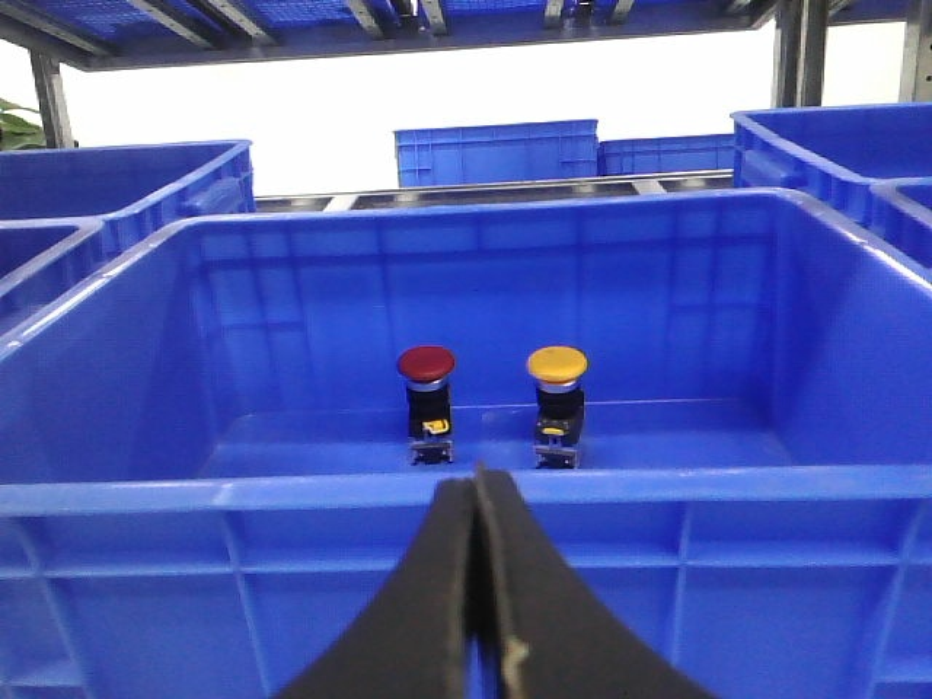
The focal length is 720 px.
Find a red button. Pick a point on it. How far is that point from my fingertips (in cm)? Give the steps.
Where the fingertips would meet: at (479, 529), depth ~ 11.7 cm
Red button: at (425, 366), depth ~ 47.2 cm
Forward = object depth - fingertip depth = 47.2 - 11.7 = 35.5 cm
Right of the fingertips ~ -2.6 cm
Down from the fingertips ~ -1.0 cm
Straight-line distance = sqrt(forward**2 + right**2 + down**2) = sqrt(35.5**2 + (-2.6)**2 + (-1.0)**2) = 35.6 cm
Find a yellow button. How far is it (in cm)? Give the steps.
Pixel: (557, 363)
Edges: (526, 364), (589, 364)
Size in the image = 589 - 526 = 63 px
Actual size ~ 4.0 cm
Distance from the camera = focal length * actual size / size in the image = 720 * 4.0 / 63 = 45.7 cm
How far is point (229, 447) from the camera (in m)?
0.528
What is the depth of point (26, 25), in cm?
183.3
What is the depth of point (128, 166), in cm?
83.8
